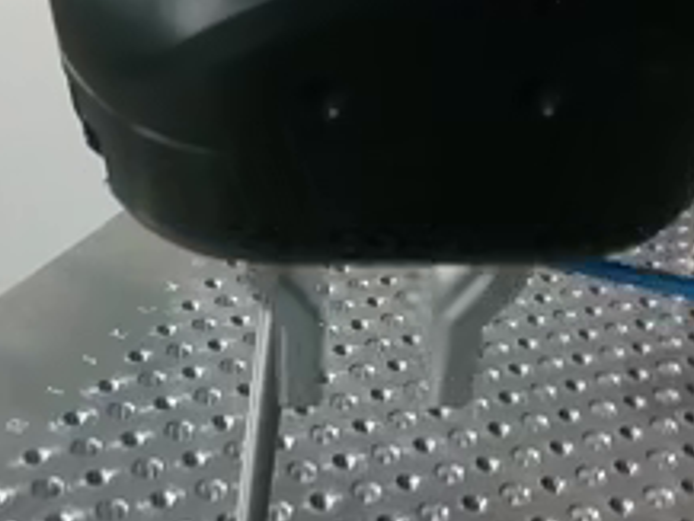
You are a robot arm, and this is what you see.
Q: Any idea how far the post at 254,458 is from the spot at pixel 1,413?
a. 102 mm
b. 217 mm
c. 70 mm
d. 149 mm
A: a
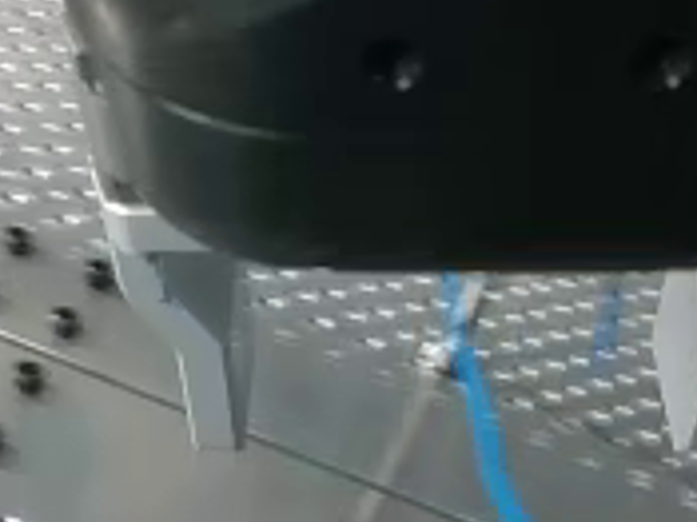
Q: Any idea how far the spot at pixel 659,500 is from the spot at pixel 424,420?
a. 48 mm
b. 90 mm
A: b
